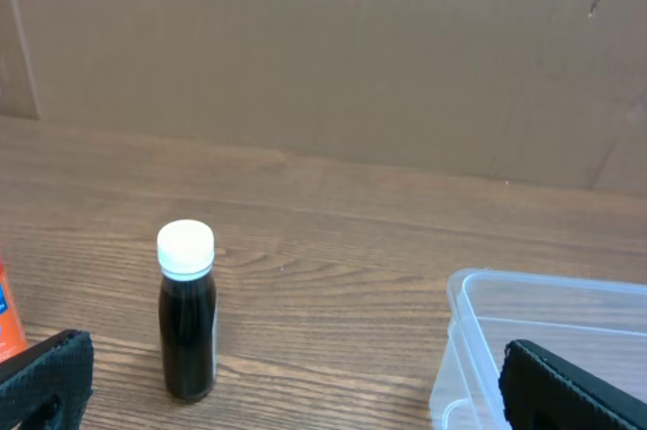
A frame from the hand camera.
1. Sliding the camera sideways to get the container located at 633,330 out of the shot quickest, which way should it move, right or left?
left
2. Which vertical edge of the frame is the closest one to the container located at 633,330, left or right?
right
